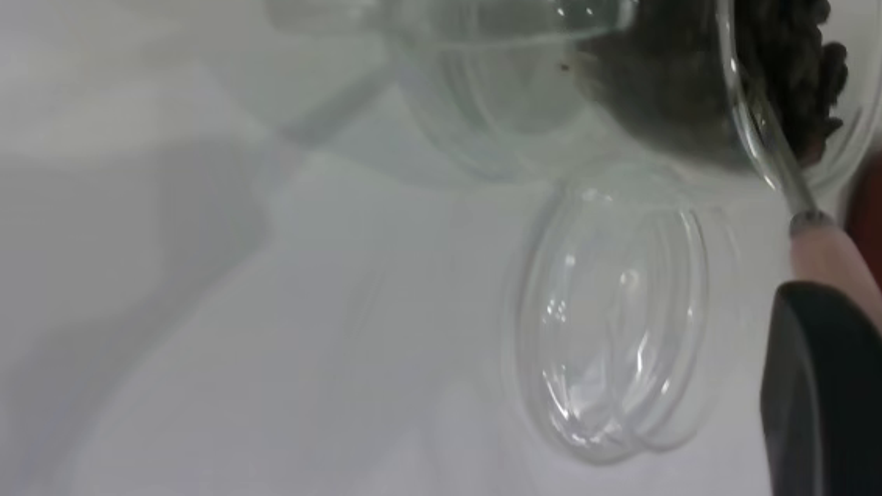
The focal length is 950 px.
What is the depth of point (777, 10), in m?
0.212
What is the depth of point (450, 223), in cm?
23.6
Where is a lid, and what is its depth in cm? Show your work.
Location: (627, 311)
Edges: (599, 460), (654, 206)
Size in the image = √((654 - 599)² + (460 - 206)²) = 260 px
Real size ≈ 8.0 cm
Depth = focal length × real size / size in the image = 950 × 8.0 / 260 = 29.2 cm
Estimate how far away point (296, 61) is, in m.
0.198
